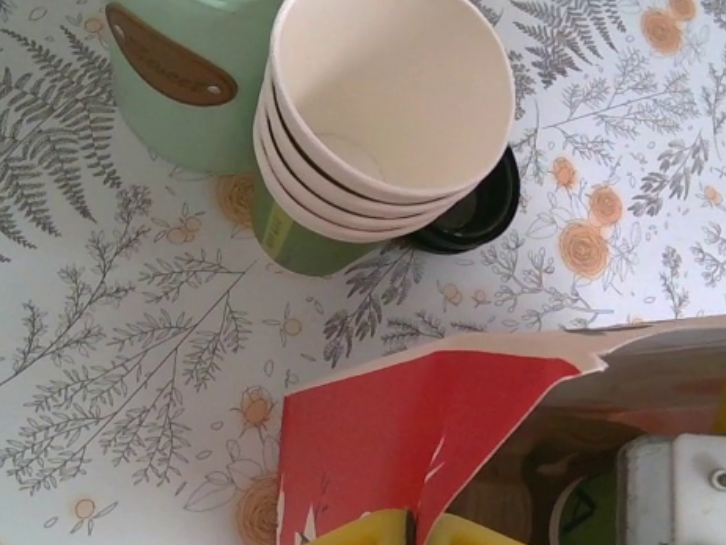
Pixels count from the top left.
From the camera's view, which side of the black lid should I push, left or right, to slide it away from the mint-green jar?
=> left
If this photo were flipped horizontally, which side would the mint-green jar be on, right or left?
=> right
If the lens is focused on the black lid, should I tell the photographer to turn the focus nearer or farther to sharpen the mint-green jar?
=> nearer
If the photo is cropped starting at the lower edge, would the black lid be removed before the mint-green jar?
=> yes
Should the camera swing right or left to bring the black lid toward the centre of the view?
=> right
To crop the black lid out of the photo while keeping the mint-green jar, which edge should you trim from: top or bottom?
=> bottom
